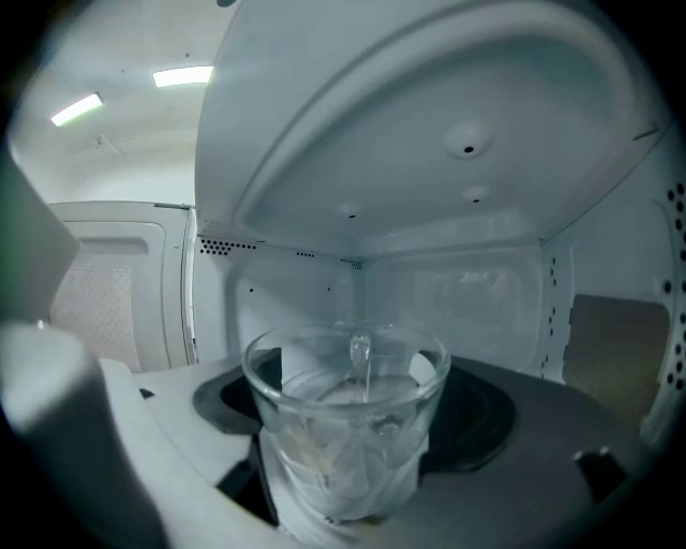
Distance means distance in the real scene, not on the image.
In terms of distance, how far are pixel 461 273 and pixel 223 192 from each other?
0.264 meters

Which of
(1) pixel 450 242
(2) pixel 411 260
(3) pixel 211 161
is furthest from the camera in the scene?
(2) pixel 411 260

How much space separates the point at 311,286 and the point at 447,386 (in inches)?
8.59

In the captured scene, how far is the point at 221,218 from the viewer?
0.097 metres

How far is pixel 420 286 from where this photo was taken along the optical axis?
24.1 cm

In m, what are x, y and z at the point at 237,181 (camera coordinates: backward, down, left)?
(-0.060, -0.043, 0.050)

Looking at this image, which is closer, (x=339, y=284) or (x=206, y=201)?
(x=206, y=201)

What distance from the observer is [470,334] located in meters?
0.187

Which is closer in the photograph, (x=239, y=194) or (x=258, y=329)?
(x=239, y=194)

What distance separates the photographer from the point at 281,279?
21.1 cm

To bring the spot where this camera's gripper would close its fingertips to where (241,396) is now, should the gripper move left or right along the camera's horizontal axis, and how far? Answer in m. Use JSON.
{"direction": "left", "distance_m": 0.041}

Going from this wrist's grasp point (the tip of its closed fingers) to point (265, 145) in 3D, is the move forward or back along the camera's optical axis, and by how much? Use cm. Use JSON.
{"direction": "back", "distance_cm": 6.4}

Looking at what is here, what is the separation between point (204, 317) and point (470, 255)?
32.5 cm

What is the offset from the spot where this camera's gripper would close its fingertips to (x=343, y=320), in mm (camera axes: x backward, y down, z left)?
(-187, 31, -2)

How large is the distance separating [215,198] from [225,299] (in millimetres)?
119

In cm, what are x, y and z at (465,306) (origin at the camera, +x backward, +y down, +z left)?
(-19.4, 4.4, -16.7)

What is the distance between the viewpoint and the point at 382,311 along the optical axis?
0.282 m

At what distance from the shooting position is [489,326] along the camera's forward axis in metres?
0.168

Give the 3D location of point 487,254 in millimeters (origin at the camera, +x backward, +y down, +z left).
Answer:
(-172, -26, -185)

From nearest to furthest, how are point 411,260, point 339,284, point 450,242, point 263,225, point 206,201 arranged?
point 206,201
point 263,225
point 450,242
point 411,260
point 339,284

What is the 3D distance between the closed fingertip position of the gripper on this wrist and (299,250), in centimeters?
14.9

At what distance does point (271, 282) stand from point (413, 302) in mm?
214

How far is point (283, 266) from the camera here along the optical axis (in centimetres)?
20.8

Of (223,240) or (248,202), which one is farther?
(223,240)

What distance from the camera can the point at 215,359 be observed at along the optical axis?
0.438 ft

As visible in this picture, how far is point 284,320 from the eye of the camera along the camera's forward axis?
21.8cm

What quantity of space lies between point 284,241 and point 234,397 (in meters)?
0.168
